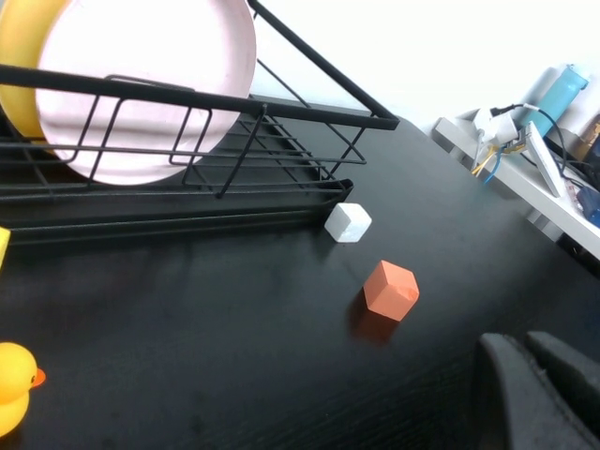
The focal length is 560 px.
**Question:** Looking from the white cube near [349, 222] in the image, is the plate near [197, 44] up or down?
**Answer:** up

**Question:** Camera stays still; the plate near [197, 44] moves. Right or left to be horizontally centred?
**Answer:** right

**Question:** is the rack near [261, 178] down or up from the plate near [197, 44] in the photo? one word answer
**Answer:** down

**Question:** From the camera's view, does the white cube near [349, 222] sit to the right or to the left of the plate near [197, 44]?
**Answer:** right

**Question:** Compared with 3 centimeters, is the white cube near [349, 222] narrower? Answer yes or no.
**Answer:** no

